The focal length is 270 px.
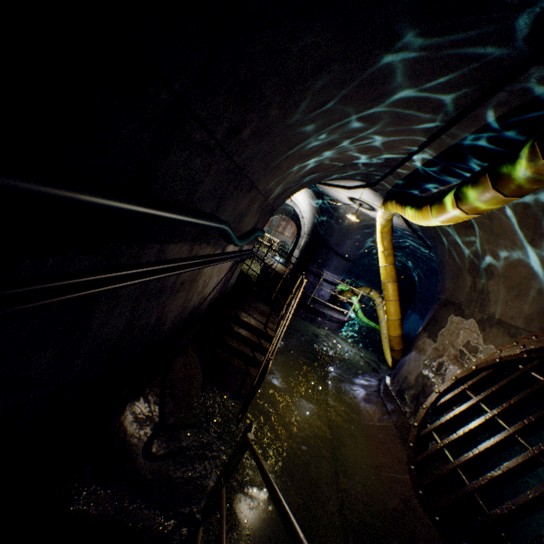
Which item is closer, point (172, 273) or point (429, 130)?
point (172, 273)

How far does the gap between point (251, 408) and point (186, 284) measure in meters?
2.59

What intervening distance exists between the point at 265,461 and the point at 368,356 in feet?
25.5

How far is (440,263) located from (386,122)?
15.2 ft

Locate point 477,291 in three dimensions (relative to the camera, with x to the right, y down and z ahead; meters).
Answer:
(3.84, 0.37, 5.09)

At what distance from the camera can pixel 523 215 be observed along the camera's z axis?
367 cm

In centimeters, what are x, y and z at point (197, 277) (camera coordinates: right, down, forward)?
(-100, 7, 366)

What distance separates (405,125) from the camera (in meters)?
3.41

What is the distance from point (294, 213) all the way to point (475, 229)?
2014 cm

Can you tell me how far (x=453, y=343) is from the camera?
17.4ft

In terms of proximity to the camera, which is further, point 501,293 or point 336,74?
point 501,293

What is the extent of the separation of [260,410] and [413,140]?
482 cm

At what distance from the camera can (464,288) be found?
216 inches

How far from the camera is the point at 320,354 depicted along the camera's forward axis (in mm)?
8664

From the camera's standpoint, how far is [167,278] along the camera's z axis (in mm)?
2725

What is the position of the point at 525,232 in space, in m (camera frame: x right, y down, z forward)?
(3.52, -0.55, 3.77)

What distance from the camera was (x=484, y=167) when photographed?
264 cm

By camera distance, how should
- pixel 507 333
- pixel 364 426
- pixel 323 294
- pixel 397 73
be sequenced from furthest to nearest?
pixel 323 294 → pixel 364 426 → pixel 507 333 → pixel 397 73

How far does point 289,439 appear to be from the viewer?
4371 mm

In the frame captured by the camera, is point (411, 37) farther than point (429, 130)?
No

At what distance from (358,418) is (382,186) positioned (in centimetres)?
496

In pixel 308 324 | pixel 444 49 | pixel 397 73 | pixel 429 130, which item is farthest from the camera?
pixel 308 324

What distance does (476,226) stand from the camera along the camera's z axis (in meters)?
4.74
